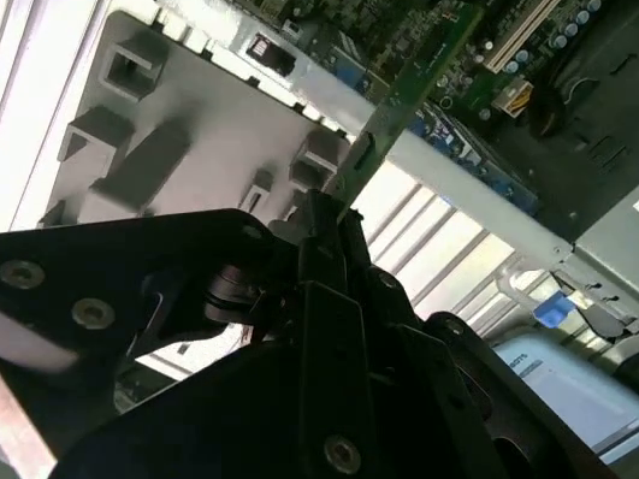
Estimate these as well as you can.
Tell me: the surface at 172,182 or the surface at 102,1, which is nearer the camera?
surface at 102,1
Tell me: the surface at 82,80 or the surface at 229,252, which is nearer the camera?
surface at 229,252
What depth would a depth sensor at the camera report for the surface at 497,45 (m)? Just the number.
0.328
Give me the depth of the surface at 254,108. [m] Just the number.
0.369
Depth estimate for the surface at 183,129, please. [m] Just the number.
0.376
